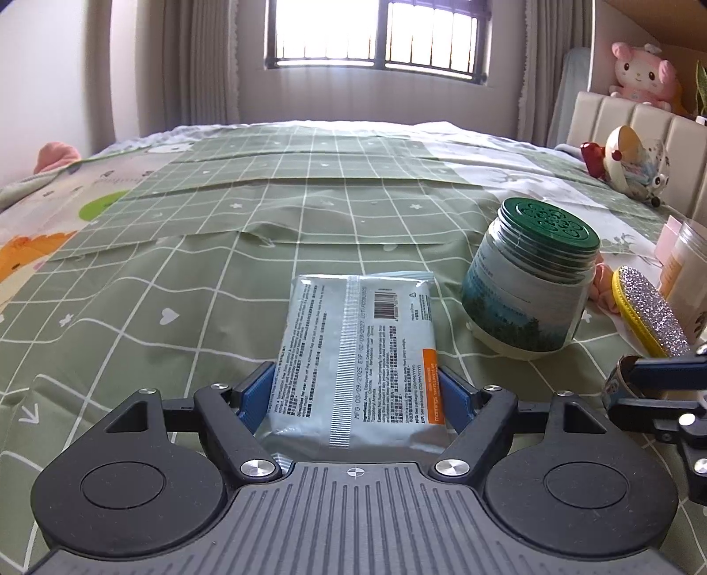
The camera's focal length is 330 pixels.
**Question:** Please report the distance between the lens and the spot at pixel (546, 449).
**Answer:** ~0.058 metres

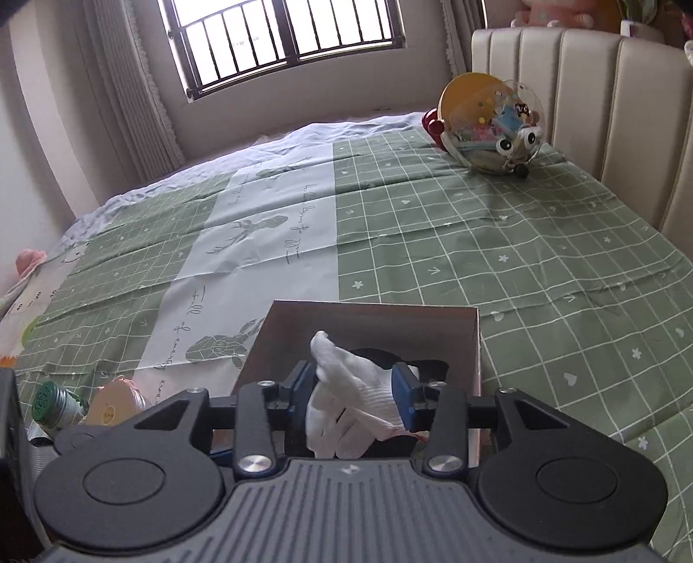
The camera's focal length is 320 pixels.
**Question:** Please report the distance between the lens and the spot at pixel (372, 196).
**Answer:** ~0.584 metres

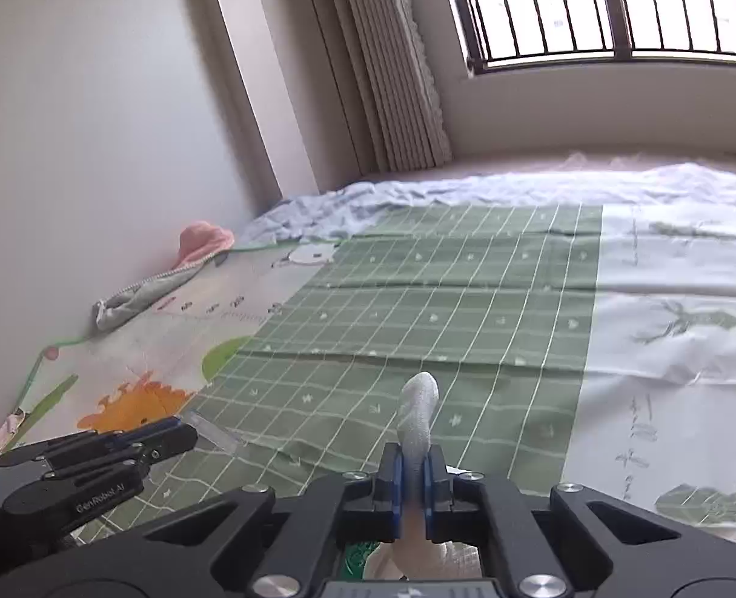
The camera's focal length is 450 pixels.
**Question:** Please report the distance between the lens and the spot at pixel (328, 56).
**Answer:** ~1.999 metres

